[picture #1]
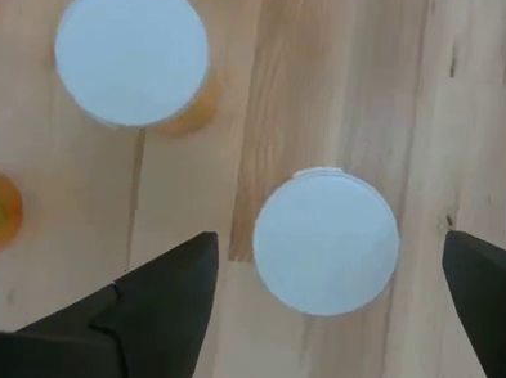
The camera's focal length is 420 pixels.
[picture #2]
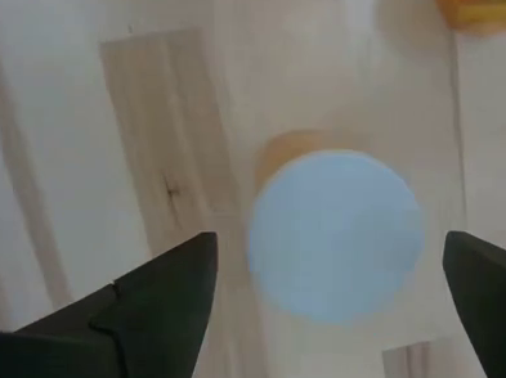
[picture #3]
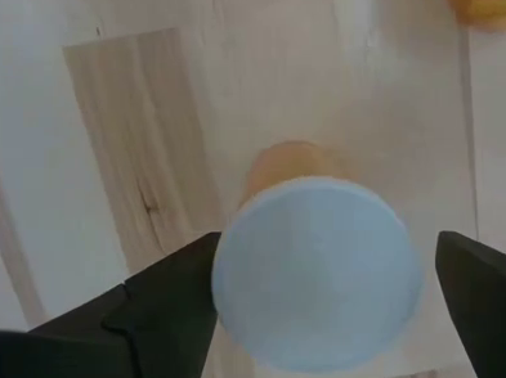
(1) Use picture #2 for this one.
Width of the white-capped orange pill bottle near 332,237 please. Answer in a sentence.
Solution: Measured across, the white-capped orange pill bottle near 332,237 comes to 4.4 centimeters.
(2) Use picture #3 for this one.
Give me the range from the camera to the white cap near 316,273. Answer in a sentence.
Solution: The depth at the white cap near 316,273 is 8.6 centimeters.
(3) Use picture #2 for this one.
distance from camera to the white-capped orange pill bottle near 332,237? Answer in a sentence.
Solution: The range from the camera to the white-capped orange pill bottle near 332,237 is 10.3 centimeters.
